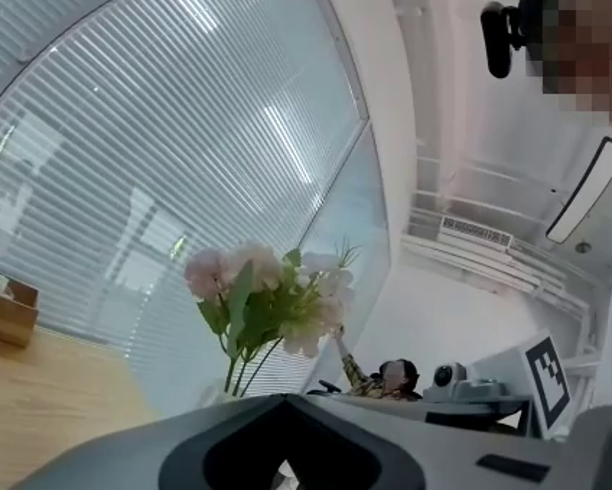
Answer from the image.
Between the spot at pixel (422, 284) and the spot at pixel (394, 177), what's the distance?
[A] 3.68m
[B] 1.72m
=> B
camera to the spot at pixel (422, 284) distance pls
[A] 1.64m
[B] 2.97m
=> B
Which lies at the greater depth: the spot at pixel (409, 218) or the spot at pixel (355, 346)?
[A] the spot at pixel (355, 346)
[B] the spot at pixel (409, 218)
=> B
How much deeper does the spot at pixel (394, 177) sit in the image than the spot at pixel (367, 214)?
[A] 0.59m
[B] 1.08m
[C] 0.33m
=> C
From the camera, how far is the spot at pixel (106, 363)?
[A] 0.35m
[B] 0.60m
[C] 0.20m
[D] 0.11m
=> A
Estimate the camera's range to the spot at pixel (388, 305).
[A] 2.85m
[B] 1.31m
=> A
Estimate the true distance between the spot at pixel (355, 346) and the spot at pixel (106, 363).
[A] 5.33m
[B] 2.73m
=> B
